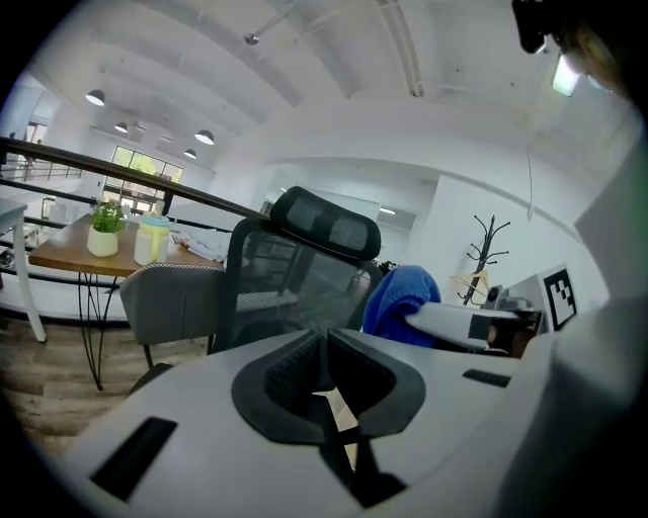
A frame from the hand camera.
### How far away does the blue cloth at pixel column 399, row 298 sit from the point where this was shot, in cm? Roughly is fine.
12 cm

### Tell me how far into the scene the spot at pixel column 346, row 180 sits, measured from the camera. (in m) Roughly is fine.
3.75 m

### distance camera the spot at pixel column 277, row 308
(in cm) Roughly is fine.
45 cm

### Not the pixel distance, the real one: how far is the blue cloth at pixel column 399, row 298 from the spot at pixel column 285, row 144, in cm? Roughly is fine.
349 cm

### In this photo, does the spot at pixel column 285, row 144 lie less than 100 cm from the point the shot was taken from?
No

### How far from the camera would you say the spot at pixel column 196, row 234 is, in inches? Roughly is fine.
29 in

